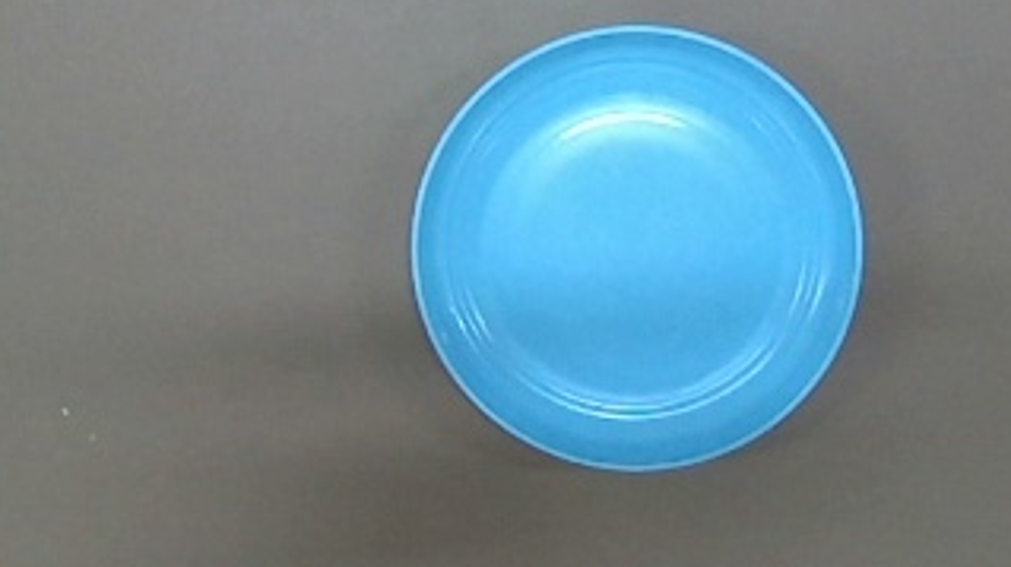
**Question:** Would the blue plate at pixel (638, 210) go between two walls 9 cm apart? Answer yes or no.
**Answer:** no

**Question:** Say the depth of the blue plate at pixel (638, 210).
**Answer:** 55.7 cm

